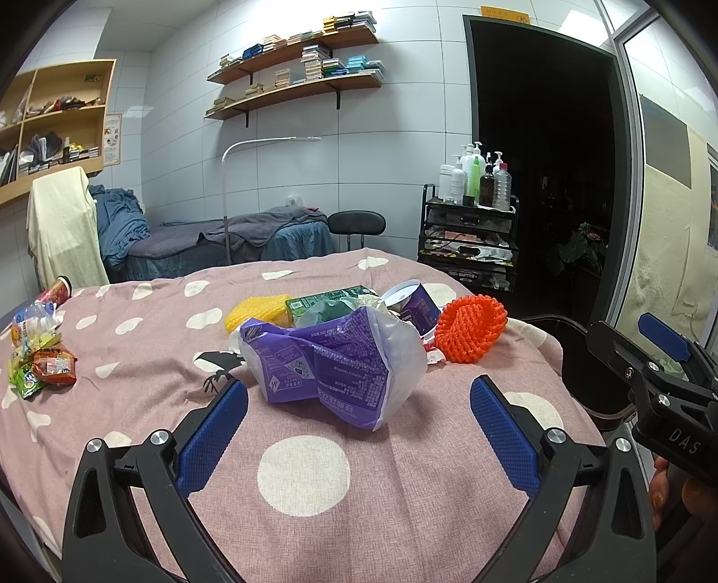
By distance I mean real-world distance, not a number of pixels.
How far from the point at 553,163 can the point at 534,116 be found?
1.754 ft

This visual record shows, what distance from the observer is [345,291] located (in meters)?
0.38

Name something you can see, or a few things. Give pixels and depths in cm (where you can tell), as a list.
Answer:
- bed cover (135, 359)
- yellow net (256, 310)
- purple cup (413, 305): 33.2 cm
- green carton (328, 298)
- purple plastic bag (332, 363): 18.1 cm

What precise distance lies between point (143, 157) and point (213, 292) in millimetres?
2909

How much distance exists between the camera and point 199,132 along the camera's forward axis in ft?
5.37

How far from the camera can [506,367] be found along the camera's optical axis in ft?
0.83

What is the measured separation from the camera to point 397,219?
1.47 metres

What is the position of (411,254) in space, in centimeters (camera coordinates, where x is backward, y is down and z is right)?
(-151.7, -26.2, 28.7)

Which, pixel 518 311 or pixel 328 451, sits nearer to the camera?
pixel 328 451

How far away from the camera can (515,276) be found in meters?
0.78

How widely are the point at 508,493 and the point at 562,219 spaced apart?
337.6 cm

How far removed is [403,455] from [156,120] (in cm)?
321.6

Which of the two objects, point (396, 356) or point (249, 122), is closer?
point (396, 356)

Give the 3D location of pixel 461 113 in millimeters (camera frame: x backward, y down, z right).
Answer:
(-1111, -962, 517)

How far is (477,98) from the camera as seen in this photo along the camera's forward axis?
1041mm

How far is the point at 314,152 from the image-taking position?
1455 millimetres

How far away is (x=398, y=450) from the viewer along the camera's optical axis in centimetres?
16.5

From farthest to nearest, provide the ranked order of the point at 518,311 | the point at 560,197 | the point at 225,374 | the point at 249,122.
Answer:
the point at 560,197 > the point at 518,311 > the point at 249,122 > the point at 225,374
